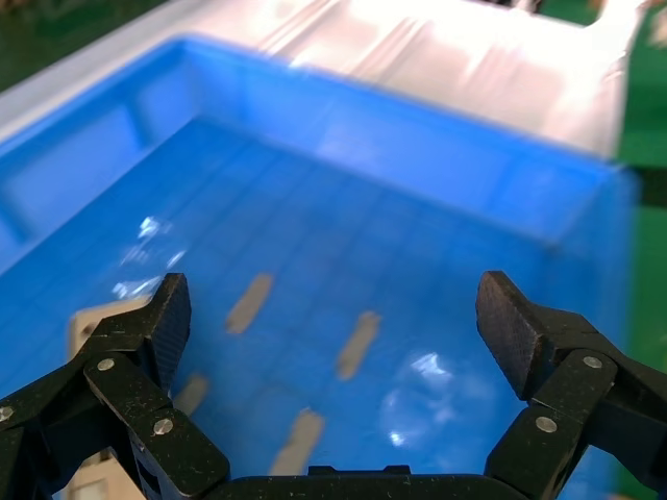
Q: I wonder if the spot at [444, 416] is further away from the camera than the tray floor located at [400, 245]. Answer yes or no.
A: No.
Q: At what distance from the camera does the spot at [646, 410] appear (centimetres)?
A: 10.2 cm.
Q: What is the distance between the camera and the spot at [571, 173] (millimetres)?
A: 311 mm.
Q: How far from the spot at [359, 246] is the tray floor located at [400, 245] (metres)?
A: 0.031 m.
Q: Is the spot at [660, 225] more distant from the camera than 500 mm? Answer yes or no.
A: Yes.
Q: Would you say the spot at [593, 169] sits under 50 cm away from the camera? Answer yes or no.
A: Yes.
